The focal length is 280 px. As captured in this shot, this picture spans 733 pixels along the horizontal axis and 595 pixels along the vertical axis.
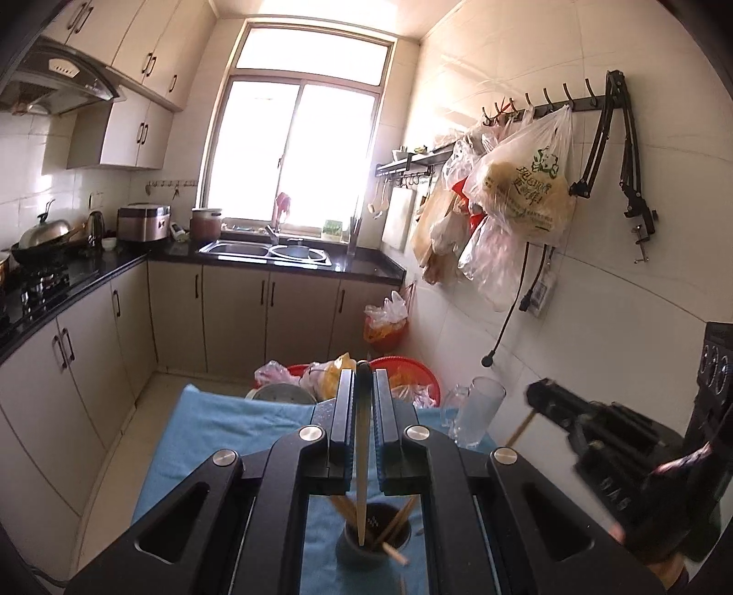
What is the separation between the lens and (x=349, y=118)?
169.6 cm

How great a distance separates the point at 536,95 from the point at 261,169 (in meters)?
1.74

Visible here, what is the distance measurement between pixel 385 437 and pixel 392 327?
1265 millimetres

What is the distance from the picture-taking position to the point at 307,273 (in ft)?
4.60

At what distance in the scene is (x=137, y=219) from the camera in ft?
3.49

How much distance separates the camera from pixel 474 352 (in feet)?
2.82

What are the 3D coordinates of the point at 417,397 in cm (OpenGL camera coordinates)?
(18.2, -32.4, -93.0)

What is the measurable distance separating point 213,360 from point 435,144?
1598 millimetres

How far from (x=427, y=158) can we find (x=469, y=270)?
25.78 inches

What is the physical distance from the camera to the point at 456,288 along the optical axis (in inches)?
39.87

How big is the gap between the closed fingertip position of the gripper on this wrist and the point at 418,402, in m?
0.85

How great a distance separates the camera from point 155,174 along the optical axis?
142.7 centimetres

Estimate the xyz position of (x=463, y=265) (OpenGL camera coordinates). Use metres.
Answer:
(0.273, 0.107, -0.737)

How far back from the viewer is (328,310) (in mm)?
1498

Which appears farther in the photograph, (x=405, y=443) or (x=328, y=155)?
(x=328, y=155)

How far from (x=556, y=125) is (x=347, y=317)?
1.31m

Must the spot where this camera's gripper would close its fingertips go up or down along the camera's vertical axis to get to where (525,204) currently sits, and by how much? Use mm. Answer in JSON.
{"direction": "up", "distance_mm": 244}

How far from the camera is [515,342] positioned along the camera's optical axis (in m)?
0.69

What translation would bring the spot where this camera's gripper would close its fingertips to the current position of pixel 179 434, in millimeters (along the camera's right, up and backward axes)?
(-343, -206, -269)

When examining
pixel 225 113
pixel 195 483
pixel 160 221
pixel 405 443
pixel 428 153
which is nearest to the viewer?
pixel 195 483

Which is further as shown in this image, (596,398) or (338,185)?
(338,185)

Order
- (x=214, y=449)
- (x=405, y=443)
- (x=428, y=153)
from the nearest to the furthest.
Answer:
(x=405, y=443)
(x=214, y=449)
(x=428, y=153)

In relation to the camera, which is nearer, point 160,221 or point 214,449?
point 214,449

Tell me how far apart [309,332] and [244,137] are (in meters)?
1.44

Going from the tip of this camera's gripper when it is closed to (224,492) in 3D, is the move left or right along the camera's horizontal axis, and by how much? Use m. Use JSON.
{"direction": "left", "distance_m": 0.034}

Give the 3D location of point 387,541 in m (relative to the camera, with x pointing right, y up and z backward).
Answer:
(0.028, -0.290, -0.254)

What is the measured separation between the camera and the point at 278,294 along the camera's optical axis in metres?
1.41
